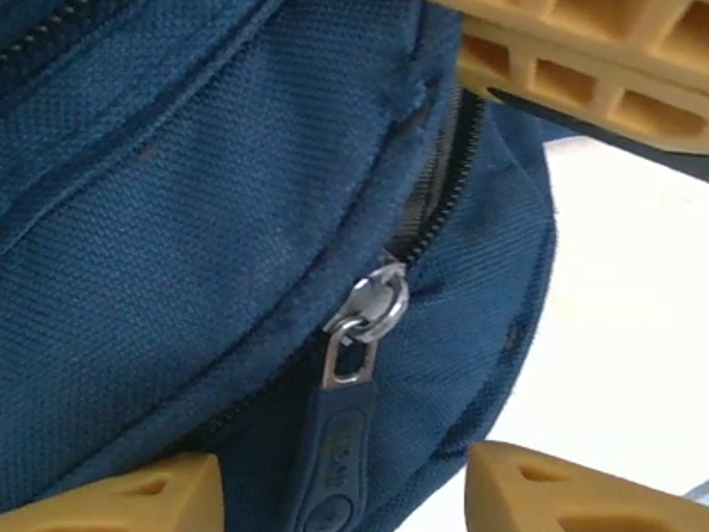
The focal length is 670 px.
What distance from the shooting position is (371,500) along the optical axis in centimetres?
11.0

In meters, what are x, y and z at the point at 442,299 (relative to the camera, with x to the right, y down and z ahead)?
(0.014, 0.005, 0.106)

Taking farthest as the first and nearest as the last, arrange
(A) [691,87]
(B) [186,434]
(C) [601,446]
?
(C) [601,446] > (B) [186,434] > (A) [691,87]

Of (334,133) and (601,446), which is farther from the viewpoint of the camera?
(601,446)

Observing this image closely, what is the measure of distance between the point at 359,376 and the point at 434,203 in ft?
0.088

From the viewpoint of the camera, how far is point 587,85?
7.8 centimetres

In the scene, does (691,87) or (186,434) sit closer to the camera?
(691,87)

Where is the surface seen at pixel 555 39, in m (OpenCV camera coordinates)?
(0.020, -0.022, 0.065)

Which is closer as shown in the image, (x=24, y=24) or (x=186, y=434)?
(x=24, y=24)

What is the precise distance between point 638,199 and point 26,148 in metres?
0.292

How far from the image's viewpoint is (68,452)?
0.275ft

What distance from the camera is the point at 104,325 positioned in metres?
0.078

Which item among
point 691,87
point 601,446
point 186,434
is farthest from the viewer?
point 601,446

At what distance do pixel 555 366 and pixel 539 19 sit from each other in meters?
0.243

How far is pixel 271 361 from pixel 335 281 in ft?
0.043

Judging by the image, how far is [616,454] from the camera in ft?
0.955

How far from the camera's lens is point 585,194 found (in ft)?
0.986

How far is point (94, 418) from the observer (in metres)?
0.082

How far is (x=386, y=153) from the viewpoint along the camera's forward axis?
0.269 ft

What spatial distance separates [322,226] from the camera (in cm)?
8.2

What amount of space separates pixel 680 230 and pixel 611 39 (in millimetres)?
287

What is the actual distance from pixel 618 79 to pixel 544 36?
11 mm

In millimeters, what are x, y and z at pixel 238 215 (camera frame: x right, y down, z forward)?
(-14, -6, 80)
